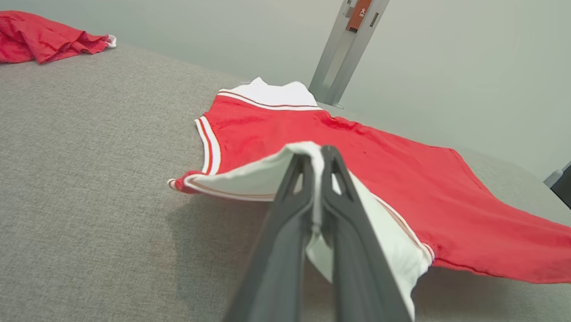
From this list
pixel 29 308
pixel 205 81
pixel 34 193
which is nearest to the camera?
pixel 29 308

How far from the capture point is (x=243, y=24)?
713 millimetres

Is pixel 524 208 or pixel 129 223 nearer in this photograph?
pixel 129 223

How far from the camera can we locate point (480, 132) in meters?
0.929

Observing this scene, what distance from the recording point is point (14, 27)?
1.142ft

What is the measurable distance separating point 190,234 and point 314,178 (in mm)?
200

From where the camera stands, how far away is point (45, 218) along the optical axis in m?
0.237

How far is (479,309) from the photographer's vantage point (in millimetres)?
298

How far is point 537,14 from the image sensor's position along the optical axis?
2.277 feet

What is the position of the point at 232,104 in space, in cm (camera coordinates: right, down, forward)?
(-6.9, -7.5, 40.9)

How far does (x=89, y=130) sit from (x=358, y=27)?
2.068 feet

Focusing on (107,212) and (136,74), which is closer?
(107,212)

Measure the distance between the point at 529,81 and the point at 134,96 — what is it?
1006mm

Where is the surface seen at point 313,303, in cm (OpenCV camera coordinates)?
(2.3, 11.2, 24.9)

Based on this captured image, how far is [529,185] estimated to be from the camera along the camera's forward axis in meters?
0.566

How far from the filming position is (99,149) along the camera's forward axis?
29.4 cm

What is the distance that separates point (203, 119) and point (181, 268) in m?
0.181

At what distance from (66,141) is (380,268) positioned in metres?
0.318

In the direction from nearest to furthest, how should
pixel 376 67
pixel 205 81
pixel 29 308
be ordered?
pixel 29 308 → pixel 205 81 → pixel 376 67

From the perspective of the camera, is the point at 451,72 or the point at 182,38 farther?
the point at 451,72

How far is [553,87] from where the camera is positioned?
831mm

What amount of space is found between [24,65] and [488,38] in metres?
0.936

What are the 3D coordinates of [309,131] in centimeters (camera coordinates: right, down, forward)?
(3.3, -4.1, 42.0)
